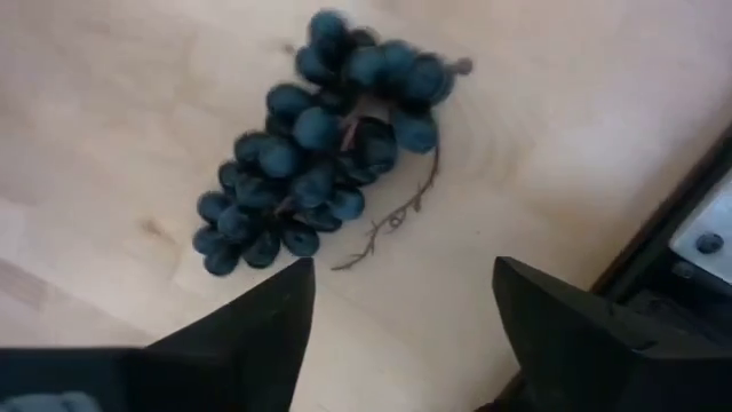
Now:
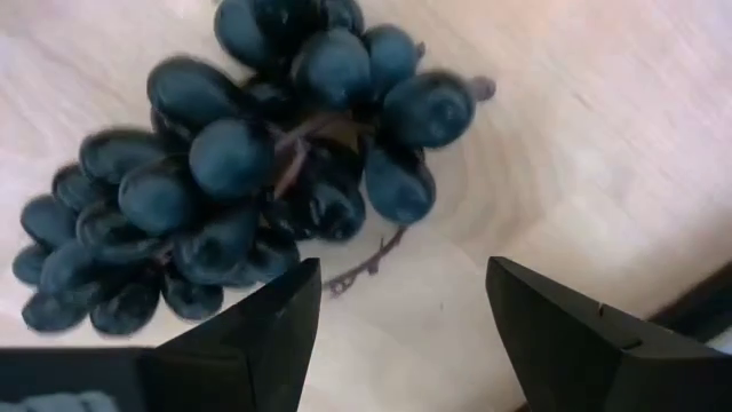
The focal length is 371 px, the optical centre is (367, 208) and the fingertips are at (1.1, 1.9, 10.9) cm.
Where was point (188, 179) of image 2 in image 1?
[294, 144]
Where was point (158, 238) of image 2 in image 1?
[279, 191]
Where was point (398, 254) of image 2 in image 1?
[434, 193]
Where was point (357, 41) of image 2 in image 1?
[375, 49]
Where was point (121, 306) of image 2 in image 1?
[259, 251]
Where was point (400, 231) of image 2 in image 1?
[432, 176]
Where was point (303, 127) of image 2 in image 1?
[353, 112]
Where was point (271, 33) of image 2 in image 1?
[327, 60]
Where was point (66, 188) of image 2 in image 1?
[225, 174]
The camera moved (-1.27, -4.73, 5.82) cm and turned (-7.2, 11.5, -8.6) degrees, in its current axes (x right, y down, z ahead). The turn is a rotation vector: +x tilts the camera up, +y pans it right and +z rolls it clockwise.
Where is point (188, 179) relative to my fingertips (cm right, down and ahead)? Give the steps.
In image 1: (294, 144)
Lens distortion: small
With the camera's turn undone = (294, 144) rotated by (7.2, -11.5, 8.6) degrees = (224, 72)
Disparity in y = 72 - 179 = -107 px
Pixels from centre = 72 - 208 = -136 px
Depth = (focal length * move down - pixels from centre * move ahead) / disparity = (371 * (-4.73) - (-136) * 5.82) / (-107) = (-1754.83 - (-791.52)) / (-107) = -963.31 / (-107) = 9.0 cm
Right of the camera = (x - centre x) * depth / focal length = (188 - 367) * 9.0 / 371 = -4.3 cm
Down from the camera = (y - centre y) * depth / focal length = (179 - 208) * 9.0 / 371 = -0.7 cm
Offset = (right, down, depth) - fingertips = (-4.3, -0.7, 9.0) - (1.1, 1.9, 10.9) = (-5.4, -2.6, -1.9) cm
Is that point where the fingertips would close? no
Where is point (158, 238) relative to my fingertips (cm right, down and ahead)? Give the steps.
In image 1: (279, 191)
Lens distortion: small
With the camera's turn undone = (279, 191) rotated by (7.2, -11.5, 8.6) degrees = (201, 121)
Disparity in y = 121 - 238 = -117 px
Pixels from centre = 121 - 208 = -87 px
Depth = (focal length * move down - pixels from centre * move ahead) / disparity = (371 * (-4.73) - (-87) * 5.82) / (-117) = (-1754.83 - (-506.34)) / (-117) = -1248.49 / (-117) = 10.7 cm
Right of the camera = (x - centre x) * depth / focal length = (158 - 367) * 10.7 / 371 = -6.0 cm
Down from the camera = (y - centre y) * depth / focal length = (238 - 208) * 10.7 / 371 = 0.9 cm
Offset = (right, down, depth) - fingertips = (-6.0, 0.9, 10.7) - (1.1, 1.9, 10.9) = (-7.1, -1.0, -0.2) cm
Is that point where the fingertips would close? no
